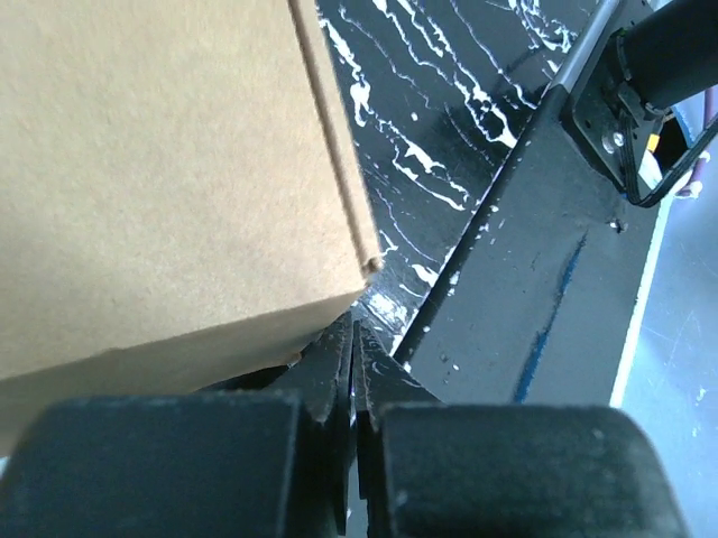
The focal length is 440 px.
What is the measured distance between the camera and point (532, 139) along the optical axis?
0.251 meters

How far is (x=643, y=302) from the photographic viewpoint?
0.898 feet

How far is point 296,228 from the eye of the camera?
0.094 meters

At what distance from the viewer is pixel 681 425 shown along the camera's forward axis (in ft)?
0.877

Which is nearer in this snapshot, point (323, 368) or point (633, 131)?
point (323, 368)

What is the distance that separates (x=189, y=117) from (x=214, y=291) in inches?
1.39

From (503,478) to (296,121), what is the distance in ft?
0.280

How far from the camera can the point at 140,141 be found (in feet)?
0.261

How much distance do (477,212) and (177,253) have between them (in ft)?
0.548

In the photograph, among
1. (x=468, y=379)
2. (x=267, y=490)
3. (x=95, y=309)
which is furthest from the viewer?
(x=468, y=379)

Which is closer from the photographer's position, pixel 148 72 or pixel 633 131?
pixel 148 72

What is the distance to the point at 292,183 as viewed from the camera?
9.5 centimetres

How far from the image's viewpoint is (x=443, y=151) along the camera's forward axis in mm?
213

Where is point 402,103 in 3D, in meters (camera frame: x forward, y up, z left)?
(0.206, 0.080, -0.020)

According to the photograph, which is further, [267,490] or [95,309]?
[95,309]

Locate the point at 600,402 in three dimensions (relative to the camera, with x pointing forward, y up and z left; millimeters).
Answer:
(230, -69, -127)

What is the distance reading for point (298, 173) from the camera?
96mm

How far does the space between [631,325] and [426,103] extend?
7.07 inches

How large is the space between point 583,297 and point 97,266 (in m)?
0.240

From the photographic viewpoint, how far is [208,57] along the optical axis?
8.9 centimetres

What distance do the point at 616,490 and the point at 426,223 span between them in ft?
0.558

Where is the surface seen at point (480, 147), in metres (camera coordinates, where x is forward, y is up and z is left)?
(0.229, 0.066, -0.063)

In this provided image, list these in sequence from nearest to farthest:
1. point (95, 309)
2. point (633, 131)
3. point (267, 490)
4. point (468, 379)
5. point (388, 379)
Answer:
point (267, 490)
point (95, 309)
point (388, 379)
point (468, 379)
point (633, 131)
